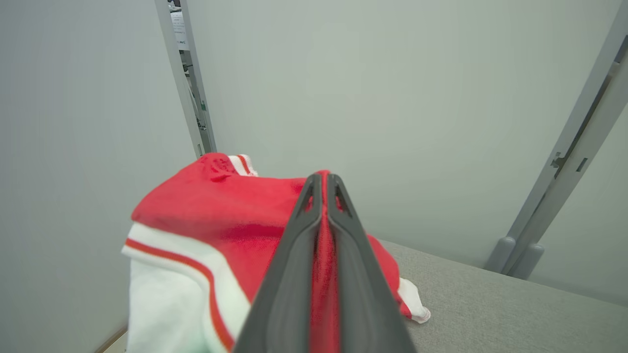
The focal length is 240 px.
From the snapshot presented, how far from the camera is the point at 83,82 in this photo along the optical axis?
14.28 inches

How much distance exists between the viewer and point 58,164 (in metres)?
0.363

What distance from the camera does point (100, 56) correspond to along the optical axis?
37.4cm

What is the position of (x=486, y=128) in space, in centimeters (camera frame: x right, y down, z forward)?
(39.8, -9.3, 54.0)

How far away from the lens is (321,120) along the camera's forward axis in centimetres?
69.0

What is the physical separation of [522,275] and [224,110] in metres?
1.048

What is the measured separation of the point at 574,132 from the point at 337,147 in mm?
532

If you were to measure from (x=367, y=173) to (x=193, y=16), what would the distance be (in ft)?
2.296

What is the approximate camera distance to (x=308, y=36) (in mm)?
596

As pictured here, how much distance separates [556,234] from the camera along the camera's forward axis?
22.88 inches

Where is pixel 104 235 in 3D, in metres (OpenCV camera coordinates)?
(-0.410, 0.131, 0.451)

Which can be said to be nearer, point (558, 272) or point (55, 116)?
point (55, 116)

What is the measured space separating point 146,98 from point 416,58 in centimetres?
57.8

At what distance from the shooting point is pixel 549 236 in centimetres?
59.1

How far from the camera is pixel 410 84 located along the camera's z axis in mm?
560

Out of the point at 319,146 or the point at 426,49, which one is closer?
the point at 426,49

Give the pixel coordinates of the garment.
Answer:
(221,215)

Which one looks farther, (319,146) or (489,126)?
(319,146)
